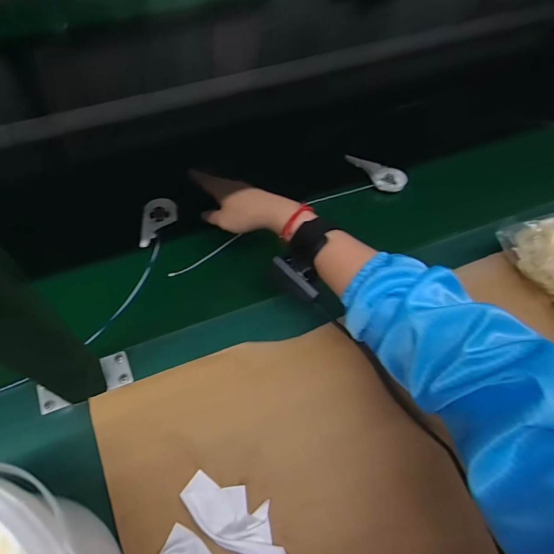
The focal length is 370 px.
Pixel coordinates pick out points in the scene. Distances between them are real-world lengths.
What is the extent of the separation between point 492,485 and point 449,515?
0.121 metres

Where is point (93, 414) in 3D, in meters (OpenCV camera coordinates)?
(-0.194, 0.146, 0.347)

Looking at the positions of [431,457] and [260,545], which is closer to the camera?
[260,545]

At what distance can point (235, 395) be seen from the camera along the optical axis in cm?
39.4

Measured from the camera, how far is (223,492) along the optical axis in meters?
0.333

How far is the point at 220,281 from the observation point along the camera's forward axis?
1.626ft

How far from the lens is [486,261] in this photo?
0.555 meters

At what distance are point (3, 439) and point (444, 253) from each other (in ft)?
2.308

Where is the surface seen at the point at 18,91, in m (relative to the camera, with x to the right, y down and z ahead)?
(-0.738, -0.519, 1.002)

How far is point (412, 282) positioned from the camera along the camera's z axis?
0.359 metres

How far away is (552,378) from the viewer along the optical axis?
10.55 inches

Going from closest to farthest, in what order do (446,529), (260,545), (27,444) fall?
(260,545), (446,529), (27,444)

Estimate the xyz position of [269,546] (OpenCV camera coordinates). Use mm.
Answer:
(-8, 250, 315)

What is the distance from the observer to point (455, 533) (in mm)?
342

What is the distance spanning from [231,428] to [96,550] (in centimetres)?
16.5

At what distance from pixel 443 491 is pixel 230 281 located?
32.8 centimetres

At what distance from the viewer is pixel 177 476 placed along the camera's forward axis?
33.2cm

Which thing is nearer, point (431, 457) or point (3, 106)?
point (431, 457)

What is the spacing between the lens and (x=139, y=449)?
13.26 inches

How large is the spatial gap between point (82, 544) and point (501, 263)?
1.921 feet

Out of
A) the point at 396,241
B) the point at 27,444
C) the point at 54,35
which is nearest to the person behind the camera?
the point at 27,444

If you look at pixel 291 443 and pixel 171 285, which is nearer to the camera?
pixel 291 443
